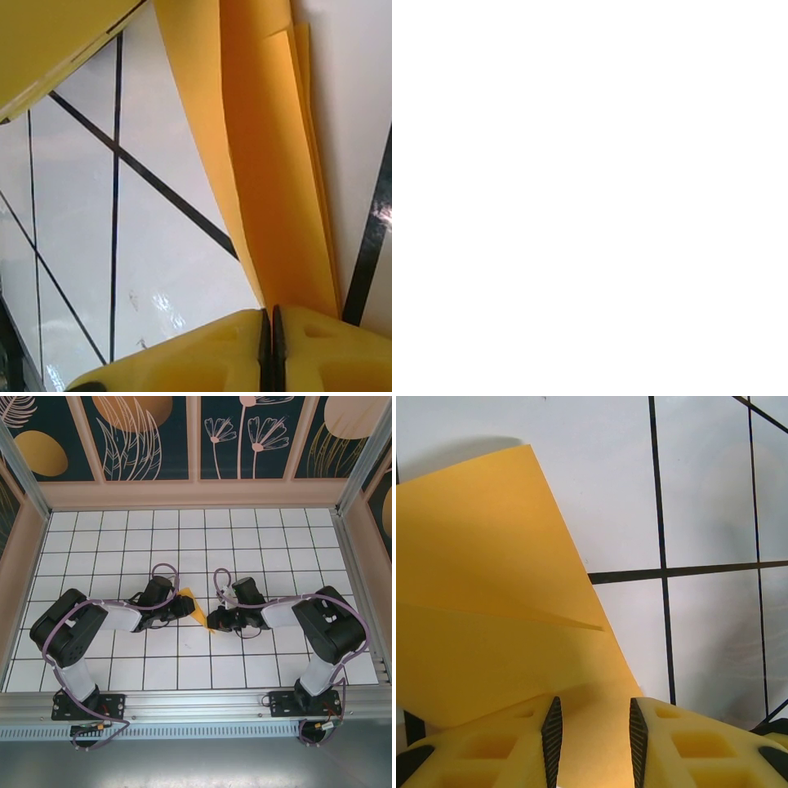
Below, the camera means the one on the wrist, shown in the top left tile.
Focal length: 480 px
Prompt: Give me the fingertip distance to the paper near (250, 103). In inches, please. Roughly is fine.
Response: 2 in

